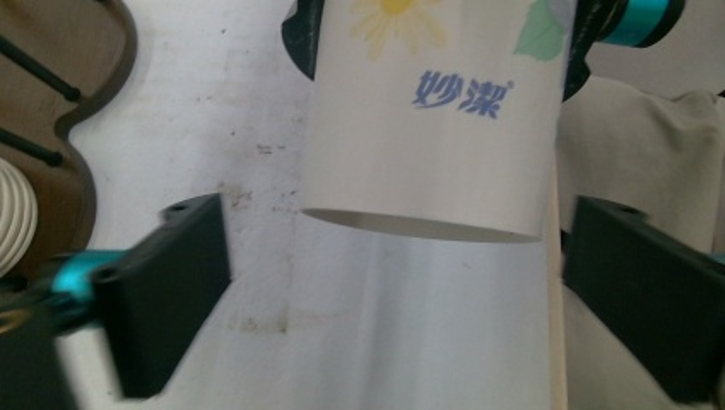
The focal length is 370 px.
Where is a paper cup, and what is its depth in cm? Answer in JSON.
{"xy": [438, 77], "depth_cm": 6.1}
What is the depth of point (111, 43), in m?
0.212
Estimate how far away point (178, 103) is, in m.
0.217
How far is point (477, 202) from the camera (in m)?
0.062
